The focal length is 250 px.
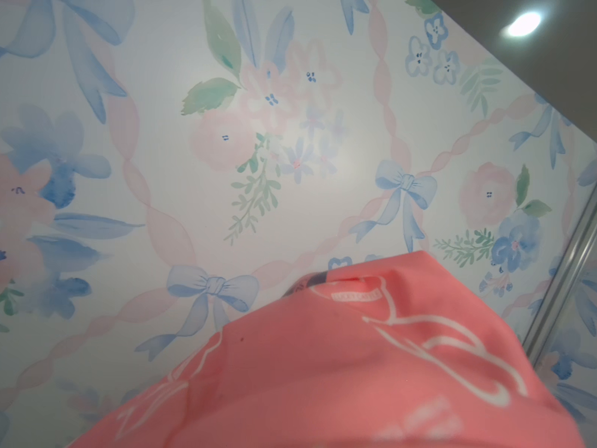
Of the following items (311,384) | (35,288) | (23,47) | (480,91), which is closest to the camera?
(311,384)

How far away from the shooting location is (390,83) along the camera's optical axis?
450 millimetres

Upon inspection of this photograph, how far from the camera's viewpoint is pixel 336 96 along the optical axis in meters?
0.425

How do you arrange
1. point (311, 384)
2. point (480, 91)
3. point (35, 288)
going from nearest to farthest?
point (311, 384)
point (35, 288)
point (480, 91)

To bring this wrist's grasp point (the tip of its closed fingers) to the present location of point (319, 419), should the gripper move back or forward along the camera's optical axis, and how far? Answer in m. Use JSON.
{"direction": "back", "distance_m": 0.029}

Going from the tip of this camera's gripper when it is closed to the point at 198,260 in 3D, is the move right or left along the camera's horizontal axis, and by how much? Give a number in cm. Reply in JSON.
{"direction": "left", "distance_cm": 15.9}

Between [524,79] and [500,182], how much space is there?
201 mm

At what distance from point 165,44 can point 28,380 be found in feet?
1.576

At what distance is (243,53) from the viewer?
0.374 meters

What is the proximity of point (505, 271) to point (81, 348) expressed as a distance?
855 millimetres

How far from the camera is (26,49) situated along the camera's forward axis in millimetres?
302

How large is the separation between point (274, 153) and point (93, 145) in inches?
9.58

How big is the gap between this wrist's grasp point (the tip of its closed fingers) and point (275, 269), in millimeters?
349

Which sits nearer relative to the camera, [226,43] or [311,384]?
[311,384]

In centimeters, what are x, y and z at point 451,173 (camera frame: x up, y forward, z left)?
(9.7, 51.5, -31.6)

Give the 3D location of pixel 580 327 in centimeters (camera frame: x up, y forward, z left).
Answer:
(-23.0, 58.6, -67.4)

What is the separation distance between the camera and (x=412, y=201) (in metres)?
0.501

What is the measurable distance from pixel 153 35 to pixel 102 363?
1.469ft

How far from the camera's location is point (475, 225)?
1.813ft

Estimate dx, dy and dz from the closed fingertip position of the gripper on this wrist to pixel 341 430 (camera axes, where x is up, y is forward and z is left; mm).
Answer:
(-31, 14, -19)

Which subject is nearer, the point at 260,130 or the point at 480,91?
the point at 260,130

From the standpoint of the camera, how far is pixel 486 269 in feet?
1.911

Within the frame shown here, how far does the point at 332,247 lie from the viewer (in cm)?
46.5

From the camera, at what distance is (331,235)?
46.1cm

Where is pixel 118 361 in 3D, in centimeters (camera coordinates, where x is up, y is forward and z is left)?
(-19.9, 38.5, 27.9)

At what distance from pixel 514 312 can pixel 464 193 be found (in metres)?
0.352
